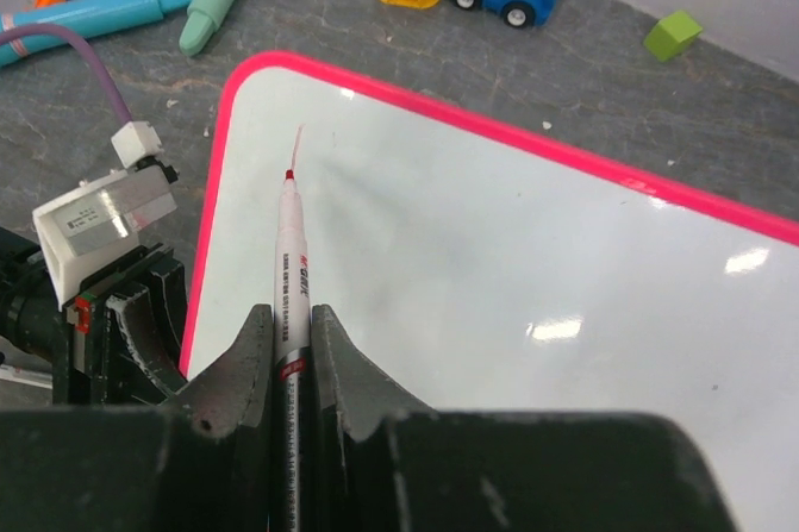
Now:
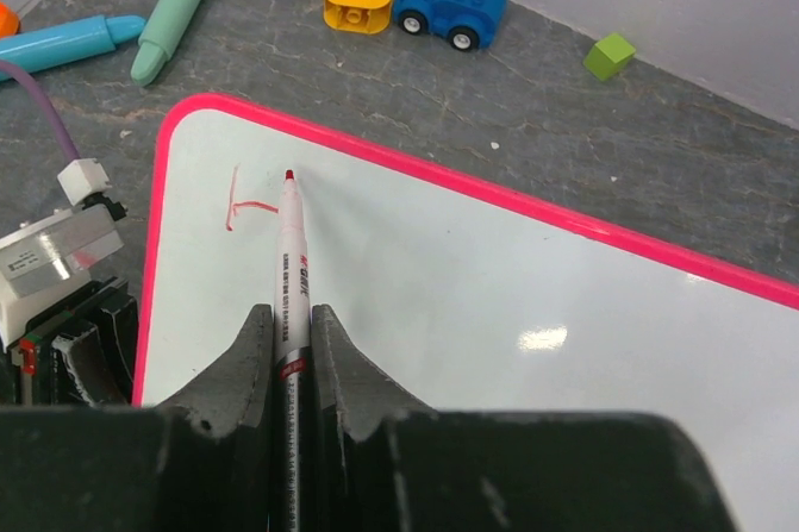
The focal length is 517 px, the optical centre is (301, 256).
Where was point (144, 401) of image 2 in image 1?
[190, 368]
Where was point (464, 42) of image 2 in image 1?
[519, 18]
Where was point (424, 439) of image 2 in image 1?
on the gripper
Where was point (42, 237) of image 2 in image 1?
[103, 194]
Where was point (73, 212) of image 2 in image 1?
[128, 173]
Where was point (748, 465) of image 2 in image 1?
out of view
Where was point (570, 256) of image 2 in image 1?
[647, 226]
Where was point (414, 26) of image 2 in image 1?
[468, 1]
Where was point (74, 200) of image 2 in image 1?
[127, 163]
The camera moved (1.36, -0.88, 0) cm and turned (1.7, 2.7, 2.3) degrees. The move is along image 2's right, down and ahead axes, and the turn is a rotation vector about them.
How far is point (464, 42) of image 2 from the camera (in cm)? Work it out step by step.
In image 1: (519, 18)
Lens distortion: small
With the camera's turn undone = (519, 18) rotated by (-1.7, -2.7, -2.3) degrees = (479, 33)
Parallax in x = 479 - 464 = 15 px
Pixels from centre = 479 - 301 = 178 px
Depth = (focal length * move right - pixels from centre * move ahead) / parallax = (517 * 1.36 - 178 * 0) / 15 = (703.12 - 0) / 15 = 703.12 / 15 = 46.9 cm
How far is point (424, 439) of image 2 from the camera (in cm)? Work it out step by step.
In image 1: it moves with the camera, so can't triangulate
Depth ≈ 3.5 cm
